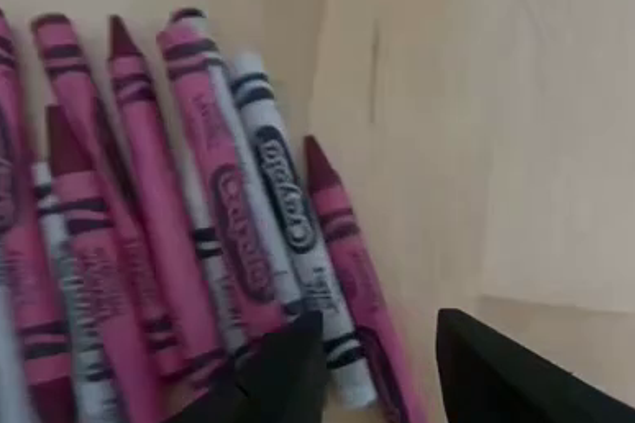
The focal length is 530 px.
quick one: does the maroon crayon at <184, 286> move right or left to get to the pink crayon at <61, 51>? left
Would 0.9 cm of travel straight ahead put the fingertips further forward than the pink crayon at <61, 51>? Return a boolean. false
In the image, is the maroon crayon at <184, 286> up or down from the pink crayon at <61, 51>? down
